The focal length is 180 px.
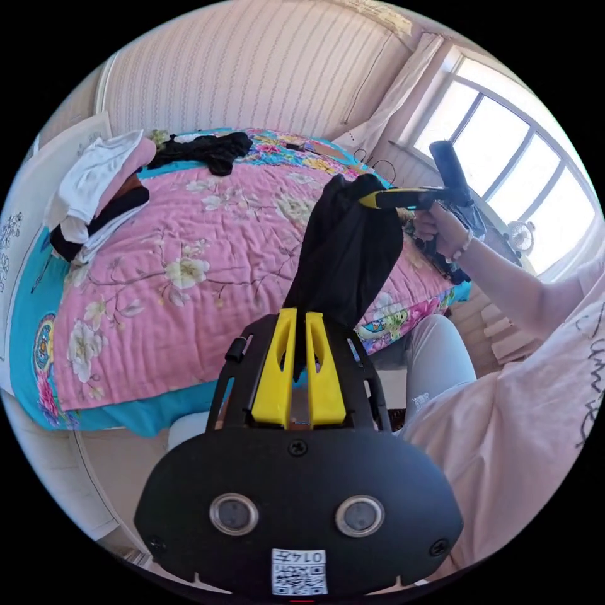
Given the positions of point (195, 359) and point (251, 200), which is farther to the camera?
point (251, 200)

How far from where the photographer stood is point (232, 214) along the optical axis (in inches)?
15.93

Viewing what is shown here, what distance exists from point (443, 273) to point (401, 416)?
532mm

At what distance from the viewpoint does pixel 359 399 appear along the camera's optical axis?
0.066 metres

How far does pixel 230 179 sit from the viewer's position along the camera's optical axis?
1.562 feet

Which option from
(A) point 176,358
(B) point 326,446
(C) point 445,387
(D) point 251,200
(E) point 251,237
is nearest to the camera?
(B) point 326,446

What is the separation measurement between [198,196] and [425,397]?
77.0 centimetres

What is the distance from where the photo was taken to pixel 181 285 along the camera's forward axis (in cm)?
27.3

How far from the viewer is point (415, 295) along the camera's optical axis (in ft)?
1.508

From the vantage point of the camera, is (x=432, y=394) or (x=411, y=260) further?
(x=411, y=260)

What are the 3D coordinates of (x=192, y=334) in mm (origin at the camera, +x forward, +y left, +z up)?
(249, 181, -41)

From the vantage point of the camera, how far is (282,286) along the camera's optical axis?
345mm

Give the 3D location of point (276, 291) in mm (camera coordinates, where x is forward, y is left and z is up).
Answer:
(336, 56, 33)

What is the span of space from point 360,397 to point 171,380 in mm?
286

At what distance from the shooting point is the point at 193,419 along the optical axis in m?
0.221

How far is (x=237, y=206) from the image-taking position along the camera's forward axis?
0.426 metres

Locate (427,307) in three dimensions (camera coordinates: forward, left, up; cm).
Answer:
(49.1, -39.3, 0.3)

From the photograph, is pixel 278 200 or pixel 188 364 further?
pixel 278 200

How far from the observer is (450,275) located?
541 millimetres

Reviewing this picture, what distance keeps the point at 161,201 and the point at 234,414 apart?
23.48 inches

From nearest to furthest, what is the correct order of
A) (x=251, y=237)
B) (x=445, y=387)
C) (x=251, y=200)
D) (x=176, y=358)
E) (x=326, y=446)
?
1. (x=326, y=446)
2. (x=176, y=358)
3. (x=445, y=387)
4. (x=251, y=237)
5. (x=251, y=200)

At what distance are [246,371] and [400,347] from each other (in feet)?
1.894

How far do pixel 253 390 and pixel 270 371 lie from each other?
0.039ft
